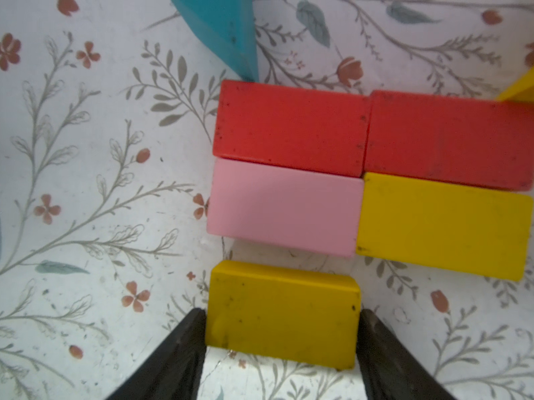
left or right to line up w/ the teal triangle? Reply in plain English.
Going by the photo, left.
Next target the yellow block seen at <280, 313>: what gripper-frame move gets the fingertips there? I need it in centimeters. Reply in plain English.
About 0.1cm to the left, 1.0cm up and 0.3cm back.
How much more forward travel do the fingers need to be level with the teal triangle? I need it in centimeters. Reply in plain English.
About 3.1cm.
